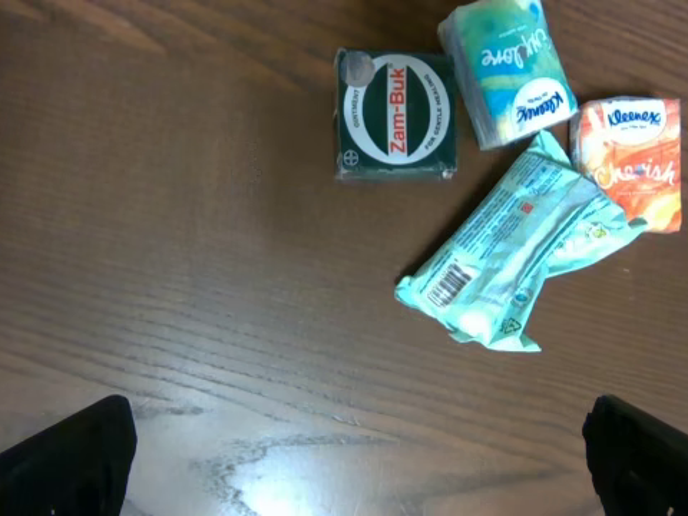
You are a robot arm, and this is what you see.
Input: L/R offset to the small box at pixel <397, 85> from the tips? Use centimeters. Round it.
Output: 2 centimeters to the right, roughly.
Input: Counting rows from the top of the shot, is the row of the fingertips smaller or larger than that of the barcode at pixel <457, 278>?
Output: The row number is larger for the fingertips.
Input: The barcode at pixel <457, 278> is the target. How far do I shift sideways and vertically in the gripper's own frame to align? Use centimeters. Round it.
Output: You'd move 5 centimeters to the right and 4 centimeters down.
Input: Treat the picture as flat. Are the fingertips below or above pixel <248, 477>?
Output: In the picture, the fingertips are above pixel <248, 477>.
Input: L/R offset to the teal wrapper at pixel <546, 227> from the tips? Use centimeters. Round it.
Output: 10 centimeters to the right, roughly.
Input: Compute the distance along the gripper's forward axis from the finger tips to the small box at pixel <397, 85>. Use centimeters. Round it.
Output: About 18 centimeters.
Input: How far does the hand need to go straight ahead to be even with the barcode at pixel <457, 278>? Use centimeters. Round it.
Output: About 14 centimeters along the axis.
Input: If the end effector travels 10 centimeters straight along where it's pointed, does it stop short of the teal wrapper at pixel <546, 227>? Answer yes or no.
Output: Yes
